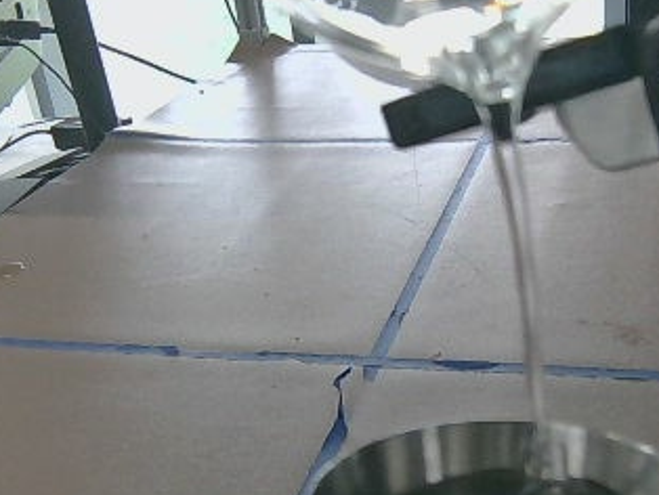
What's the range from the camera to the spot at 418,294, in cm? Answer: 66.2
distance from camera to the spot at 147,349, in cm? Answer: 64.0
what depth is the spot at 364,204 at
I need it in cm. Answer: 82.0
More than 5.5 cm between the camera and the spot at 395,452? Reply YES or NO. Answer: YES
